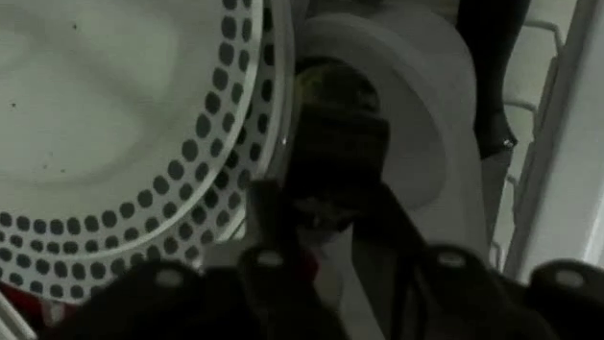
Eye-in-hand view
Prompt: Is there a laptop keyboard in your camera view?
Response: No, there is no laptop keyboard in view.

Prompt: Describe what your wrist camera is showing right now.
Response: Dark gripper fingers reach in from the bottom over pale plates with dotted rims on the left and a smooth whitish item beside them, with a pale wire rack edge on the right.

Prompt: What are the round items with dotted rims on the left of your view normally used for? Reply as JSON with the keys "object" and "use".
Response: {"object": "plate", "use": "serving and eating food"}

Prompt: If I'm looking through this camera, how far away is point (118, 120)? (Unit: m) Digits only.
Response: 0.289

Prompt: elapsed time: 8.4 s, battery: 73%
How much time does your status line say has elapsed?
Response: 8.4 s

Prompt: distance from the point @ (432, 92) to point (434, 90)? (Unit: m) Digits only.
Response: 0.001

